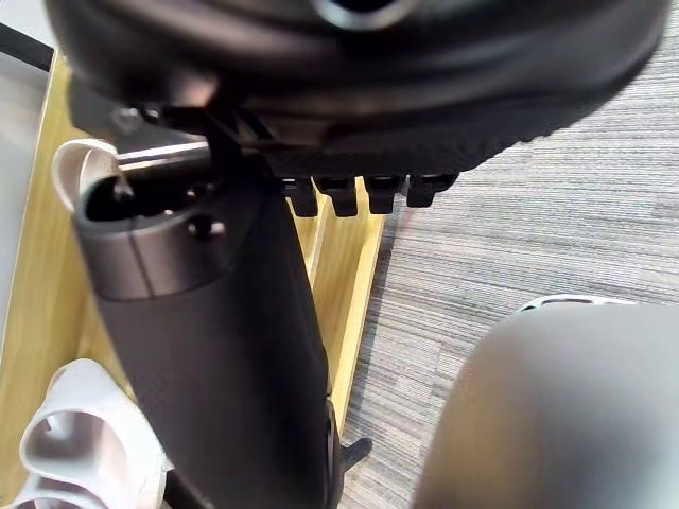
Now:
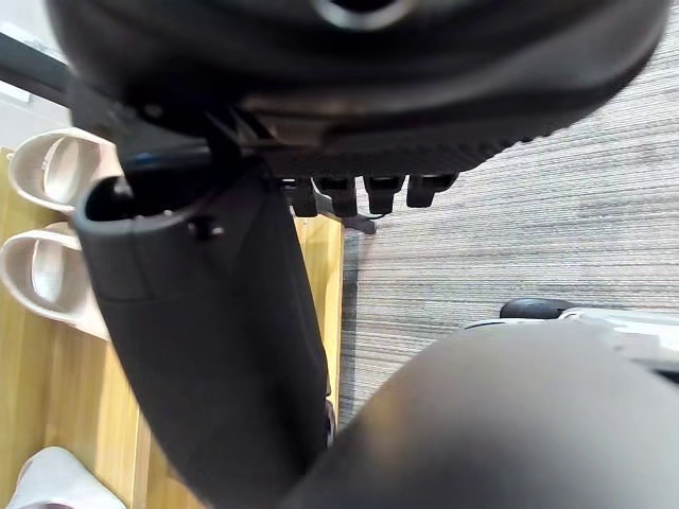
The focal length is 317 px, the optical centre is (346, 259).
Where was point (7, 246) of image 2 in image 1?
[63, 152]
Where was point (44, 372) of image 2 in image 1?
[83, 287]
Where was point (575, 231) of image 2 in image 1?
[643, 232]
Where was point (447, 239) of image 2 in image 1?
[497, 219]
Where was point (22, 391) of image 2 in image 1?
[61, 302]
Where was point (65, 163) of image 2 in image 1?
hidden
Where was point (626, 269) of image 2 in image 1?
out of view
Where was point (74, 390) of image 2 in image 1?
hidden
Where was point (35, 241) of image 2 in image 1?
[90, 151]
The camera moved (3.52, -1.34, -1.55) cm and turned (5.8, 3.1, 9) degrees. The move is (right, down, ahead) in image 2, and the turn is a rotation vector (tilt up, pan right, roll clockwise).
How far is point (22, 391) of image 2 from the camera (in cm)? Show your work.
Same point in image 1: (61, 302)
Lens distortion: too large to triangulate
Estimated depth ≈ 36.7 cm
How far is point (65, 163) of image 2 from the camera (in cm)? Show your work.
Same point in image 1: hidden, so can't triangulate
Estimated depth ≈ 30.7 cm
